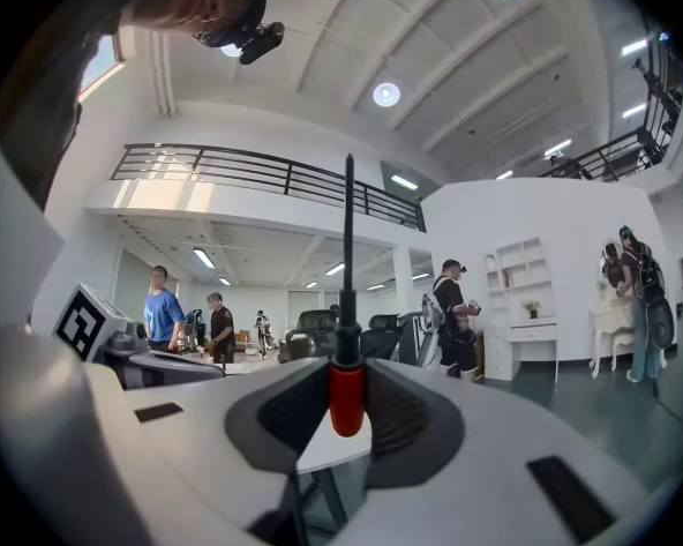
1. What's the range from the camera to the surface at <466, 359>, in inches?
Roughly 56.7in from the viewpoint.
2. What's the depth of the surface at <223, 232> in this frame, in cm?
Roughly 281.5cm from the viewpoint.
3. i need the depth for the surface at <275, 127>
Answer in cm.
It's about 283.7cm away.
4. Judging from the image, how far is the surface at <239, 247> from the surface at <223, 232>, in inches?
roughly 21.3in
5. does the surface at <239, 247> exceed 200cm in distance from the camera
Yes.
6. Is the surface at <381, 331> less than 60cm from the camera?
No.
